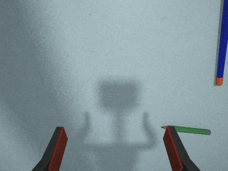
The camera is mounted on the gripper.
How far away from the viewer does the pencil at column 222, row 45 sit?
Around 15.6 cm.
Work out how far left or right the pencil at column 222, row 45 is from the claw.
11.4 cm right.
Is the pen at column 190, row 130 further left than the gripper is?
No.
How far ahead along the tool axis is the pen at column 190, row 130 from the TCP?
Around 8.4 cm.
